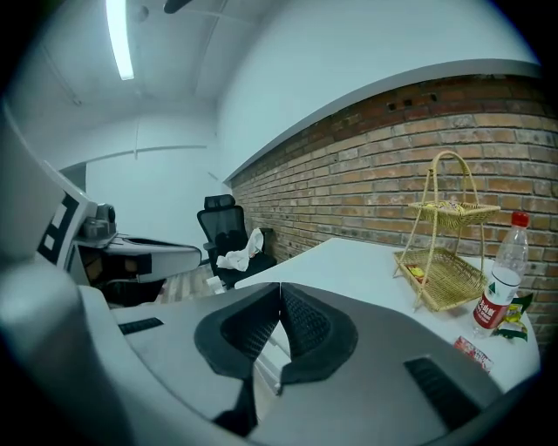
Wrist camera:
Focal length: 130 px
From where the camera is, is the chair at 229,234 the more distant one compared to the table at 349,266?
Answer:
Yes
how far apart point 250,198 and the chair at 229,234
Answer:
519 mm
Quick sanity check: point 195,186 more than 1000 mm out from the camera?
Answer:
Yes
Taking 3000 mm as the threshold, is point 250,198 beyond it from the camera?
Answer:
No
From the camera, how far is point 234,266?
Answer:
1120 mm
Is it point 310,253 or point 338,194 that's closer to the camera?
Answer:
Point 310,253
